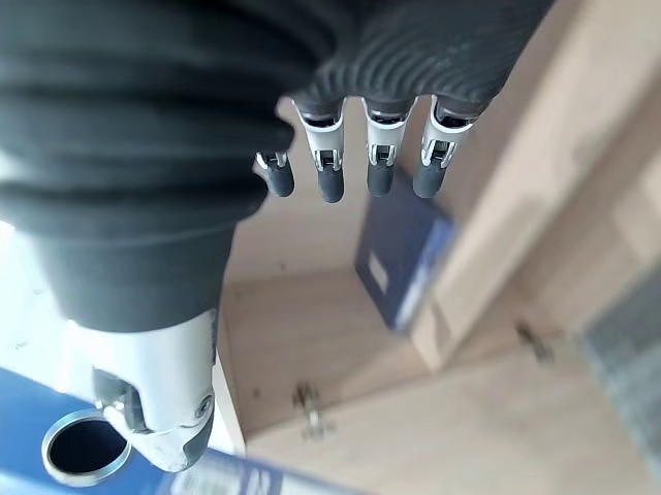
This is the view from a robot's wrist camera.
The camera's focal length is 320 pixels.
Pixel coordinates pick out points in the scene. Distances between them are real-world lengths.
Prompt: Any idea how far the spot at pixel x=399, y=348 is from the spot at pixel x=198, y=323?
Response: A straight line from the spot at pixel x=399, y=348 to the spot at pixel x=198, y=323 would be 65.8 centimetres long.

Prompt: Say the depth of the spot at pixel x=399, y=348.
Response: The camera sees the spot at pixel x=399, y=348 at a depth of 67.2 centimetres.

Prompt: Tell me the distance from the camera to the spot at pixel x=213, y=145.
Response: The depth at the spot at pixel x=213, y=145 is 5.1 centimetres.

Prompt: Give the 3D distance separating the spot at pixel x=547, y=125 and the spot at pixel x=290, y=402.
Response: As the crow flies, the spot at pixel x=547, y=125 to the spot at pixel x=290, y=402 is 54.6 centimetres.

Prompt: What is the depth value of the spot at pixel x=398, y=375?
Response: Judging by eye, the spot at pixel x=398, y=375 is 62.8 centimetres from the camera.

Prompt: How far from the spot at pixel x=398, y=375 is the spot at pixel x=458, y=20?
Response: The Euclidean distance from the spot at pixel x=458, y=20 to the spot at pixel x=398, y=375 measures 63.8 centimetres.

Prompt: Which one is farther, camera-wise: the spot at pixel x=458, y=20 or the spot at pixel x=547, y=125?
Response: As for the spot at pixel x=458, y=20 and the spot at pixel x=547, y=125, the farther away is the spot at pixel x=547, y=125.

